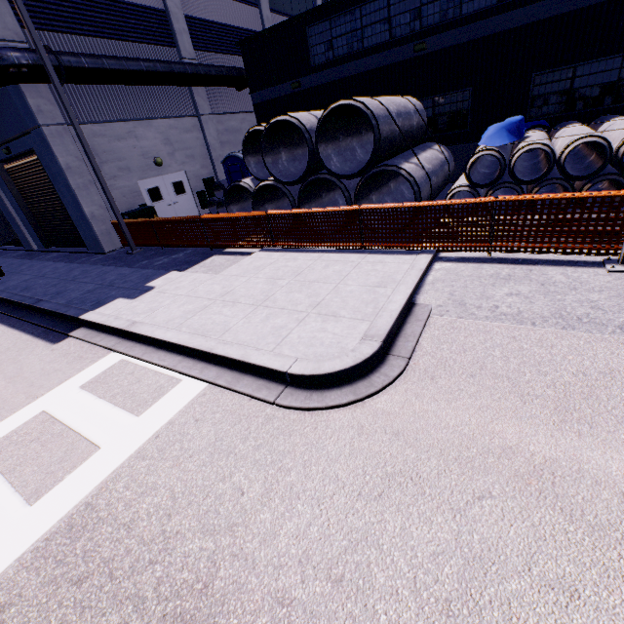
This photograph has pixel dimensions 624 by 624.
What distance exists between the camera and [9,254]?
18766 millimetres

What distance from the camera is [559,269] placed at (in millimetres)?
5969

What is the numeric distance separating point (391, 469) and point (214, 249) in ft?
34.0

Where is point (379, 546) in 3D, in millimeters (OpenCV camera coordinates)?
(582, 2012, 2678)

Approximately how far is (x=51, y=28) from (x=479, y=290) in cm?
1767

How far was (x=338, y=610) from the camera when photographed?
2.37m

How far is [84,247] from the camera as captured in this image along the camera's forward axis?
1603 centimetres

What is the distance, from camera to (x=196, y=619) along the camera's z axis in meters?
2.47

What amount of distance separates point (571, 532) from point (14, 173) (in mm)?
23416

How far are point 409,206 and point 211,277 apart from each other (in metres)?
5.42

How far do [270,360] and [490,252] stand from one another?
549cm

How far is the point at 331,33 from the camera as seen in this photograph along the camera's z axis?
14.0 metres

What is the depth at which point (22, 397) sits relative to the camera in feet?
18.3

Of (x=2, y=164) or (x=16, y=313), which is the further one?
(x=2, y=164)

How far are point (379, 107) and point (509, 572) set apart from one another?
396 inches

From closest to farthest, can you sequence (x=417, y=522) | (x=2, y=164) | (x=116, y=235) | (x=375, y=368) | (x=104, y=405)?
(x=417, y=522) → (x=375, y=368) → (x=104, y=405) → (x=116, y=235) → (x=2, y=164)

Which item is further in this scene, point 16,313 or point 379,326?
point 16,313

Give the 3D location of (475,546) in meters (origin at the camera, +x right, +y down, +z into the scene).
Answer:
(1.34, 1.93, 2.56)

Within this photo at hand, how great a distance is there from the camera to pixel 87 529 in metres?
3.26

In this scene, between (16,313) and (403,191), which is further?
(403,191)

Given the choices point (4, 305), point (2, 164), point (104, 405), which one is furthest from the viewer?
point (2, 164)

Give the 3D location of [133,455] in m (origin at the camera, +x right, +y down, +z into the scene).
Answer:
(-2.29, 1.84, 4.00)

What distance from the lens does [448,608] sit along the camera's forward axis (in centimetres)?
227
